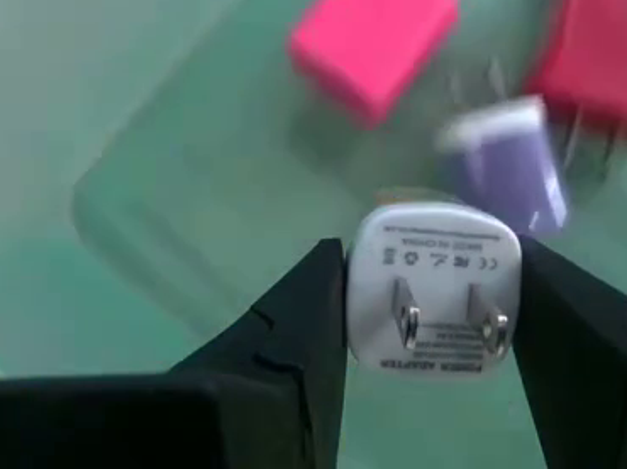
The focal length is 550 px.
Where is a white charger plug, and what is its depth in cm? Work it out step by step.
Location: (434, 251)
Opposite edges: (349, 282), (519, 295)
Apparent span = sqrt((519 - 349)**2 + (295 - 282)**2) = 170 px
True span ~ 2.9 cm
Distance from the camera = focal length * true span / apparent span = 550 * 2.9 / 170 = 9.4 cm
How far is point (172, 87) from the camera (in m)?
0.177
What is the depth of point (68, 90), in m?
0.175
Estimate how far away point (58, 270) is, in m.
0.166
